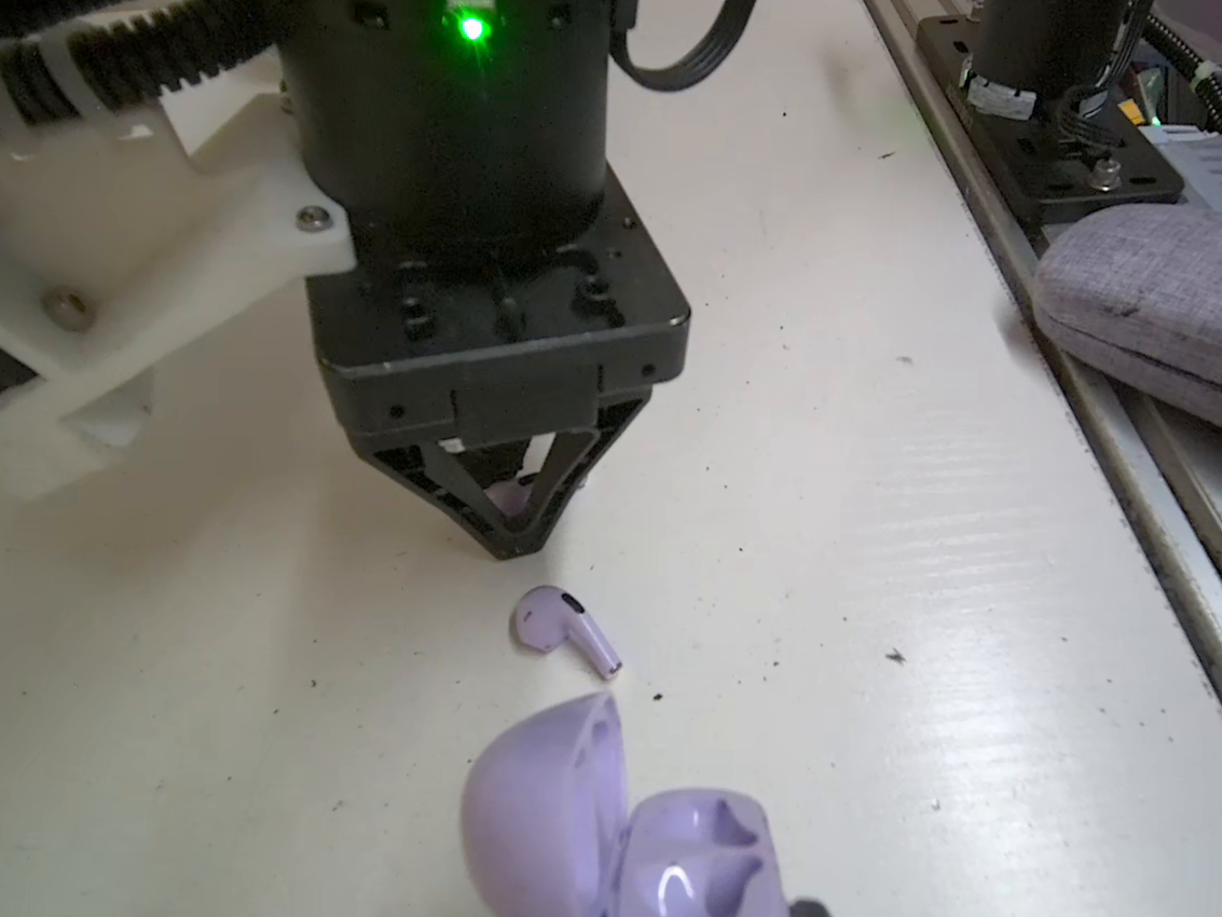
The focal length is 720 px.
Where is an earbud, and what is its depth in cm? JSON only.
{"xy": [554, 620], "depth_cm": 19.7}
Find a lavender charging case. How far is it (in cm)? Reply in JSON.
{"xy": [655, 890], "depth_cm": 8.1}
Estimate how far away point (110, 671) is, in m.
0.204
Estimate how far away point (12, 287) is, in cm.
12.2
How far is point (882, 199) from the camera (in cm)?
33.0
